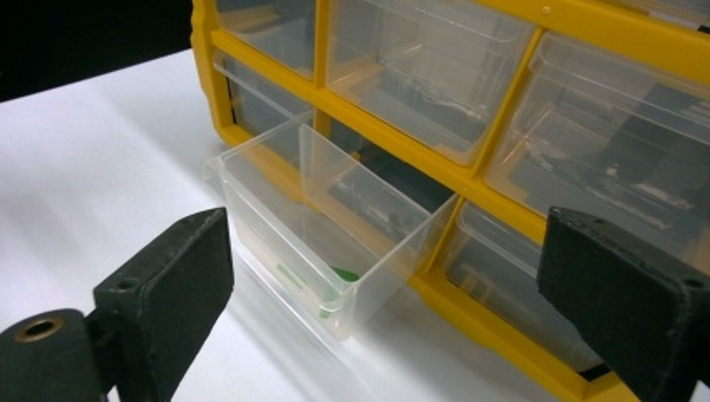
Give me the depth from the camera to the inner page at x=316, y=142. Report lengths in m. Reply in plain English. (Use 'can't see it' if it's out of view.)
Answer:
can't see it
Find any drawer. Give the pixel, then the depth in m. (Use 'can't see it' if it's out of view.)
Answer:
x=330, y=230, 0.316 m
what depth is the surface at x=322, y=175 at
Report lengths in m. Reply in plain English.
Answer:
From where the picture was taken, the surface at x=322, y=175 is about 0.268 m away.
